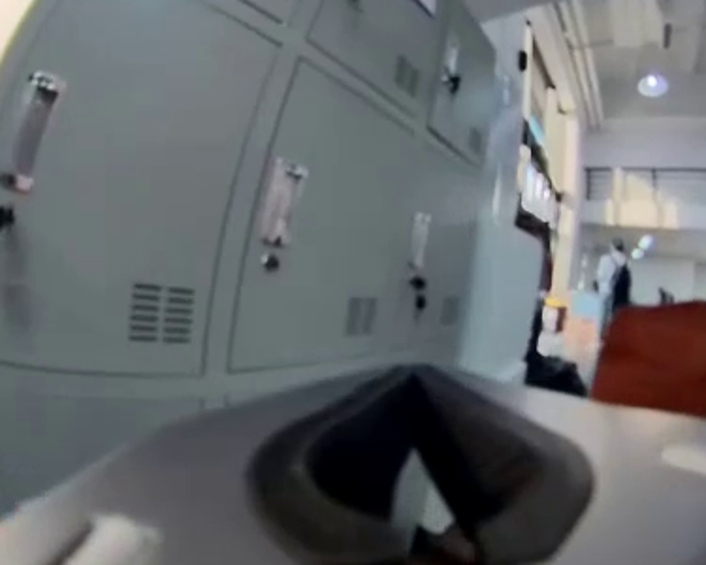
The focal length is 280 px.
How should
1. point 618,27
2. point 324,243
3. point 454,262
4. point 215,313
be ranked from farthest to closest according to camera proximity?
point 618,27
point 454,262
point 324,243
point 215,313

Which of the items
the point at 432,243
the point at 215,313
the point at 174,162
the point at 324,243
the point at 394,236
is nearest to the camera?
the point at 174,162

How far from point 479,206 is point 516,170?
49.0 centimetres

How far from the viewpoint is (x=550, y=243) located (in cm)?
210.2

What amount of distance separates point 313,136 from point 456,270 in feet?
1.544

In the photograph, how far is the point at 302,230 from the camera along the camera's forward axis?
385 mm

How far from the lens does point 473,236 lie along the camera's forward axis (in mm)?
697

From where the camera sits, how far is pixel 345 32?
34.1 centimetres

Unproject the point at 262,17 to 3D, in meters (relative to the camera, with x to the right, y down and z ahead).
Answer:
(-0.134, -0.327, 0.268)

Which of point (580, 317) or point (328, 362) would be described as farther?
point (580, 317)

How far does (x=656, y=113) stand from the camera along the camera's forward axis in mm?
3097

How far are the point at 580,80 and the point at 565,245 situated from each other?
3.292m

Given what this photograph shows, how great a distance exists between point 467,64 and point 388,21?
0.302m

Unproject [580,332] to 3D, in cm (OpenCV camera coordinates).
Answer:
(339.8, 92.1, 353.8)

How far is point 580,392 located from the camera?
1756mm

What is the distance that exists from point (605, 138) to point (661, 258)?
289.9 centimetres

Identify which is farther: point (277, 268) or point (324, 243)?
point (324, 243)

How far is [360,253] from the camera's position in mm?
459

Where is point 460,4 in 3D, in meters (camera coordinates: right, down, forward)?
(0.254, -0.722, 0.486)

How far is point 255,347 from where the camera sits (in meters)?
0.377

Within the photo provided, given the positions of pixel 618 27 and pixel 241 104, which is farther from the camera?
pixel 618 27

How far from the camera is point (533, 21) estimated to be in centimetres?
246.5

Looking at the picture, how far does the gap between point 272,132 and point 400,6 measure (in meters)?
0.389
